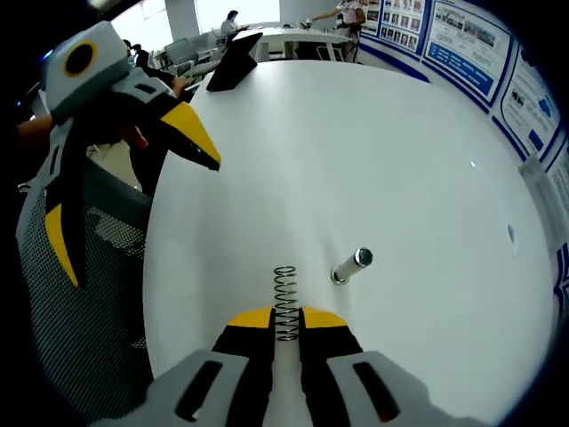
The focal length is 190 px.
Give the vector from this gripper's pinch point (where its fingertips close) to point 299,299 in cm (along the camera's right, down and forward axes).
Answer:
(0.5, 0.2, 1.7)

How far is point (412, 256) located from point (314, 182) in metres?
0.130

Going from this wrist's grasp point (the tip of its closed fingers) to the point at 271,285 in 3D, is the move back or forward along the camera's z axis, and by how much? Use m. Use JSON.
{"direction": "forward", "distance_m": 0.023}

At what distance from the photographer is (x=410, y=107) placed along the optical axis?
30.8 centimetres

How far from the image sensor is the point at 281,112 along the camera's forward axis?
0.867ft

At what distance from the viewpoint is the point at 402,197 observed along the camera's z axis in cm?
18.8

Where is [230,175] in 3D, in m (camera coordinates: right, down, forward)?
(-0.065, -0.050, 0.203)

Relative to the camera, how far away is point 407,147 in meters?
0.232

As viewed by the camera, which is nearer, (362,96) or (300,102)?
(300,102)

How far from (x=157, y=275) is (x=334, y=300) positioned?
0.552ft

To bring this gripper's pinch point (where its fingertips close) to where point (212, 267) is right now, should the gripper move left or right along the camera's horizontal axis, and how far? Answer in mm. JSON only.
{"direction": "left", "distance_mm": 71}

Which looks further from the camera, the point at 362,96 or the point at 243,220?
the point at 362,96

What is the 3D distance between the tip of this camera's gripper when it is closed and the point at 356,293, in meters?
0.057

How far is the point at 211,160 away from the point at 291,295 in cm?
11.5

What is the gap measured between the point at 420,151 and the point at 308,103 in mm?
204

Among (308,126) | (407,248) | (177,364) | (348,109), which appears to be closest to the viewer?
(177,364)

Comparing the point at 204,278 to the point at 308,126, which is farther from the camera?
the point at 308,126

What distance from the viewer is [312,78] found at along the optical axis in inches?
13.71

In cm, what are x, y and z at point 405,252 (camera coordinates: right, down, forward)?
(11.7, 3.2, 15.8)

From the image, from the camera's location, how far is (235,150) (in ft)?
0.730

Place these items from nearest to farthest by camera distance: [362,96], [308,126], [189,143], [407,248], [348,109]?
[189,143] < [407,248] < [308,126] < [348,109] < [362,96]

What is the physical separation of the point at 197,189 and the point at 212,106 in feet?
0.698

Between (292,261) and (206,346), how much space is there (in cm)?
10.7

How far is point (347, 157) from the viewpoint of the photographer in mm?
214

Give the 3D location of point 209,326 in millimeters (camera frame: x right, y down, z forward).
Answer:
(-66, 89, 130)

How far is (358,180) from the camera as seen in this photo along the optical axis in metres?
0.198

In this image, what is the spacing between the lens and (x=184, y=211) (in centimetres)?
18.2
